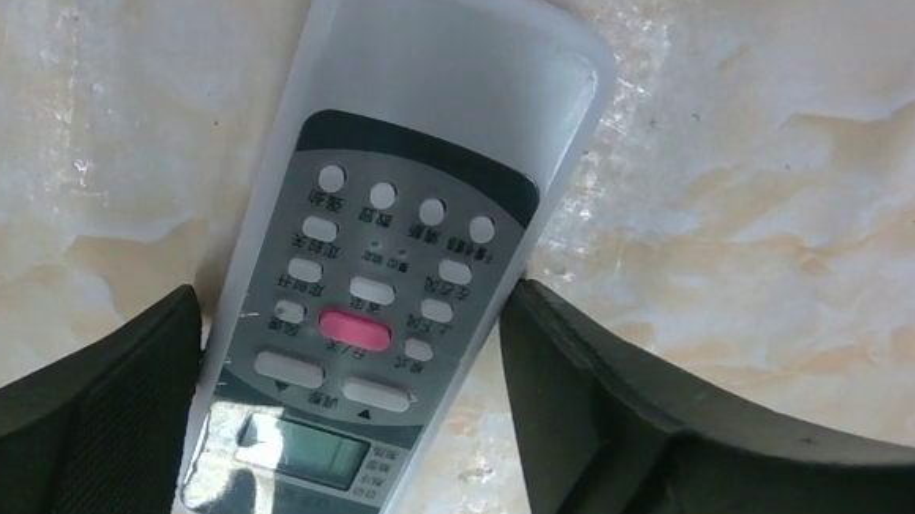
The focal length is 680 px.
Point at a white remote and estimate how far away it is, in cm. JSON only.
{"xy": [453, 76], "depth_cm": 11.5}
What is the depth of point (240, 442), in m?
0.15
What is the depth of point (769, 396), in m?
0.16
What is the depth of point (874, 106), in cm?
13.2
